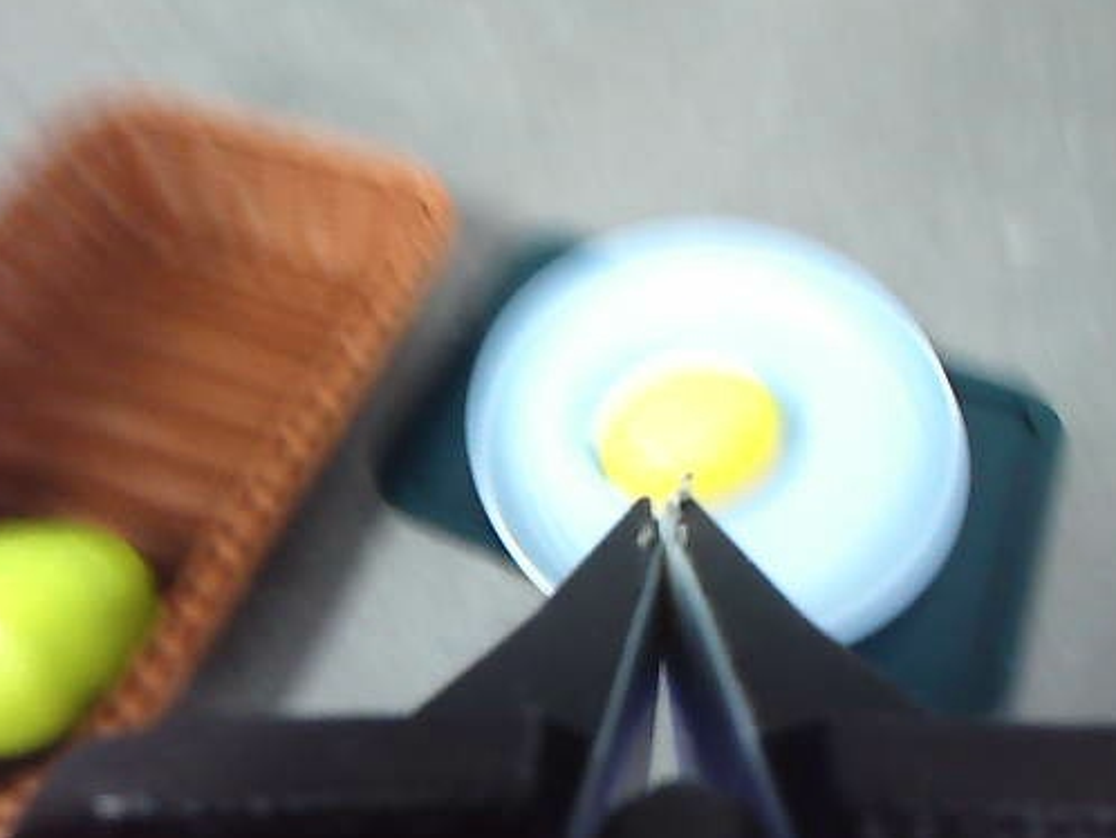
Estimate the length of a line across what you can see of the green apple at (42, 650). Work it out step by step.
Actual size: about 7.2 cm
Endpoints: (42, 520), (42, 747)
Apparent size = 747 - 520 = 227 px
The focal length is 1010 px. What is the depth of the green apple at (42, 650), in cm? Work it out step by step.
Depth = focal length * actual size / apparent size = 1010 * 7.2 / 227 = 32.0 cm
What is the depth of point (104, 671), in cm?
32.8
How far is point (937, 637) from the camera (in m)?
0.385
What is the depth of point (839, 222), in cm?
52.3
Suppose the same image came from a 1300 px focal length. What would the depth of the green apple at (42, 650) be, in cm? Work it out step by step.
Depth = focal length * actual size / apparent size = 1300 * 7.2 / 227 = 41.2 cm
